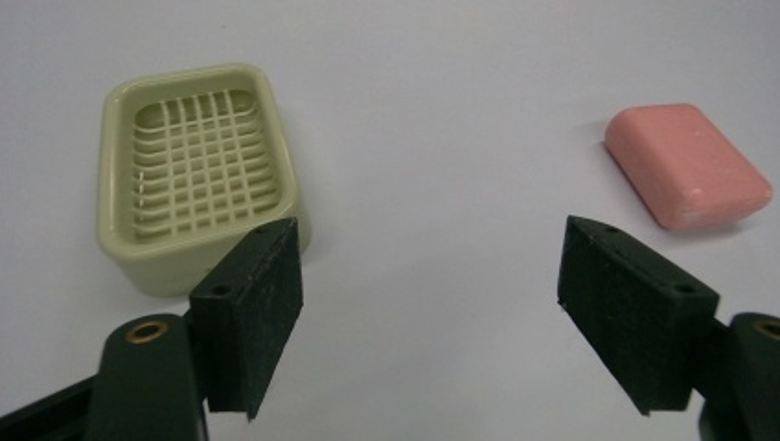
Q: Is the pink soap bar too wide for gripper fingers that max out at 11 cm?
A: no
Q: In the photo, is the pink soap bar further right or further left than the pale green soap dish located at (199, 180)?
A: right
